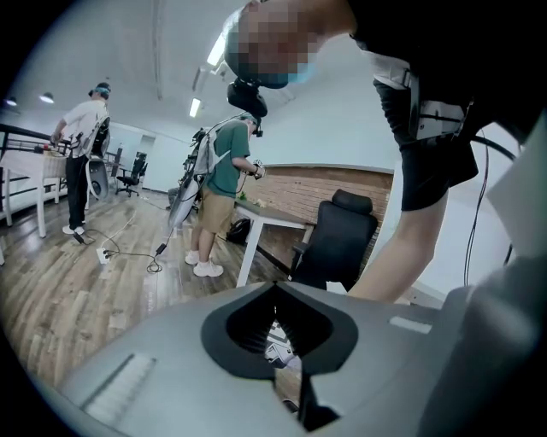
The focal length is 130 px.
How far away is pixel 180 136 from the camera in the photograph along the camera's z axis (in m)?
3.186

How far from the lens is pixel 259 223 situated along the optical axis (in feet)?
2.937

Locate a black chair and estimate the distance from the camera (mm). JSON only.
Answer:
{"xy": [342, 239], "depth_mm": 950}

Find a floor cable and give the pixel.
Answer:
(128, 253)

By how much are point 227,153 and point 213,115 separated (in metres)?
3.858

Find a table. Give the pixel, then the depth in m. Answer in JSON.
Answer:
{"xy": [274, 223], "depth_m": 0.974}

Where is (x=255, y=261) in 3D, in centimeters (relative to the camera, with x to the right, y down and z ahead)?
(-23.3, 55.3, 165.3)

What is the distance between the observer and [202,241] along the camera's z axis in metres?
0.956

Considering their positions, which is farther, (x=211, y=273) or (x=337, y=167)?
(x=337, y=167)

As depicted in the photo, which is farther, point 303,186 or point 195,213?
point 195,213

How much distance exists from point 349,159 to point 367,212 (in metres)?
0.523

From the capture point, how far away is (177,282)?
0.834 m

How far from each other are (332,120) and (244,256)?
1.697m

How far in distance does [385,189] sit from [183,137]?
16.734 feet

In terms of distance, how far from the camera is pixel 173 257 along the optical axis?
1.091 metres

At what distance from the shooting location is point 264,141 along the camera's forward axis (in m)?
2.122

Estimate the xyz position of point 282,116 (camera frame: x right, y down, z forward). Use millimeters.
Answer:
(149, -1764, 1864)

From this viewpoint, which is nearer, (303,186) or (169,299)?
(169,299)

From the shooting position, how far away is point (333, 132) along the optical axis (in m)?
1.186

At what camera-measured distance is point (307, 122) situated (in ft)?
4.817
